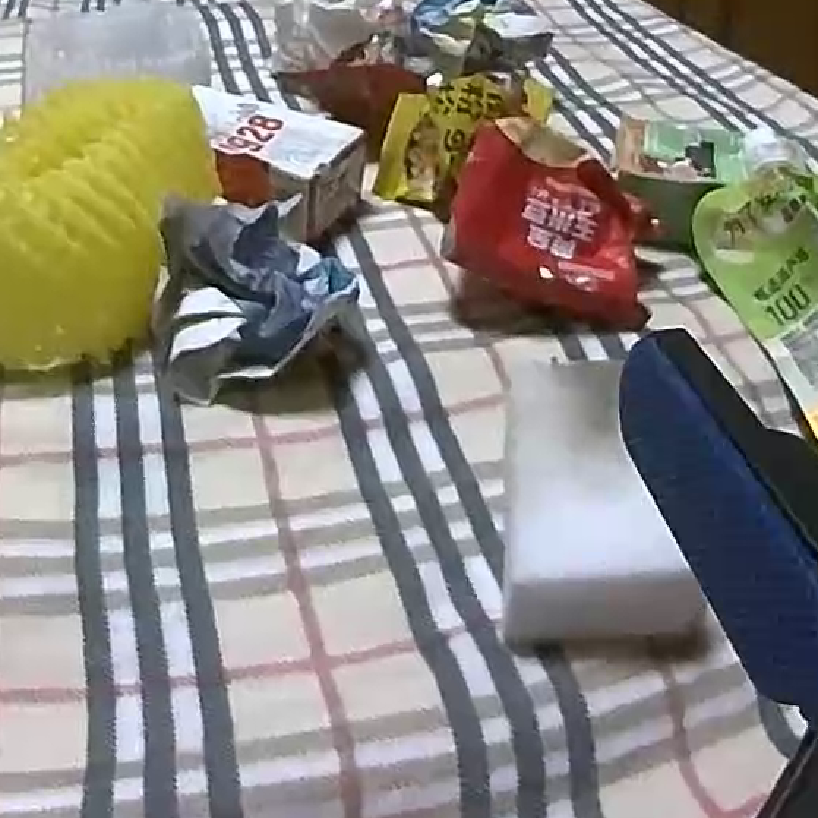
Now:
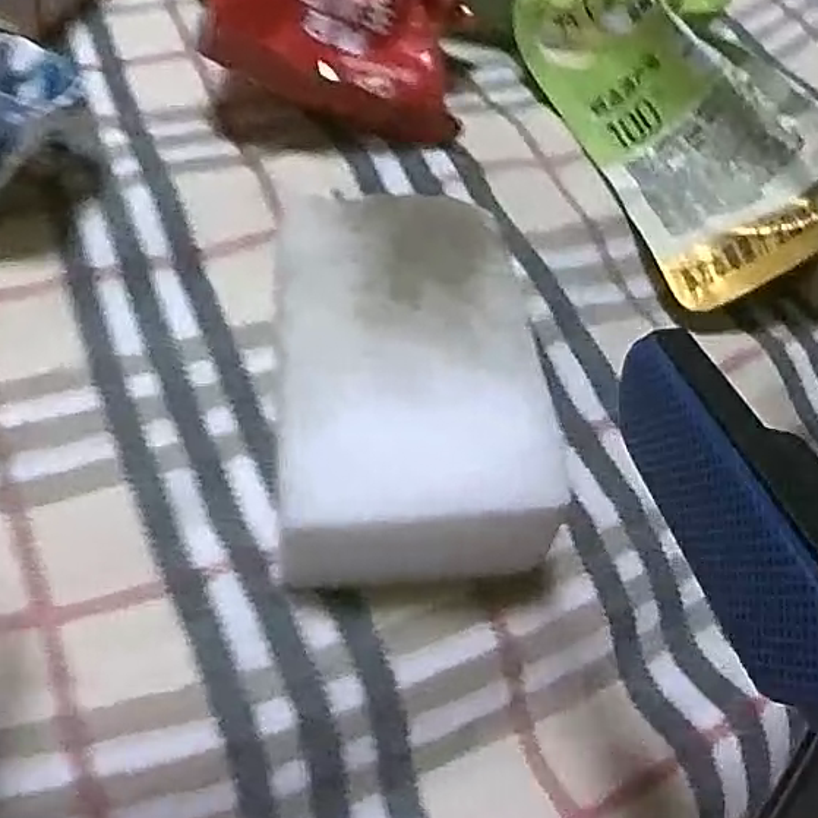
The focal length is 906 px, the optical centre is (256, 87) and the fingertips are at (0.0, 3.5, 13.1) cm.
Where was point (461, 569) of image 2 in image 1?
[638, 628]
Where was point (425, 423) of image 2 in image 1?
[613, 512]
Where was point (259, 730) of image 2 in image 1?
[483, 740]
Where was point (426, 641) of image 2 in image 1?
[611, 682]
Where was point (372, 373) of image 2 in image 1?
[575, 480]
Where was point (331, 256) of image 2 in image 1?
[547, 403]
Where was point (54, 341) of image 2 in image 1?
[332, 471]
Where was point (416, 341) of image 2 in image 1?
[608, 458]
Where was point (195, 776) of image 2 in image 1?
[430, 772]
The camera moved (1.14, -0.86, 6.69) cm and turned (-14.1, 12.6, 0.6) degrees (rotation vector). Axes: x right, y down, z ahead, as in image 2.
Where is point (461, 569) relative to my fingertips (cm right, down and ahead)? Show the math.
In image 1: (638, 628)
Lens distortion: too large to triangulate
Depth ≈ 14.3 cm
Right of the camera ≈ 3.7 cm
Down from the camera ≈ 8.7 cm
From the fingertips = (right, down, depth) - fingertips = (3.7, 8.7, 14.3) - (0.0, 3.5, 13.1) = (3.7, 5.2, 1.2) cm
Would closing now pinch that exact spot? no
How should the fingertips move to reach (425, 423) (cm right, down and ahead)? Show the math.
In image 1: (613, 512)
Lens distortion: too large to triangulate
Depth ≈ 14.6 cm
Right of the camera ≈ 2.9 cm
Down from the camera ≈ 5.8 cm
From the fingertips = (right, down, depth) - fingertips = (2.9, 5.8, 14.6) - (0.0, 3.5, 13.1) = (2.9, 2.3, 1.5) cm
Would closing now pinch that exact spot? no
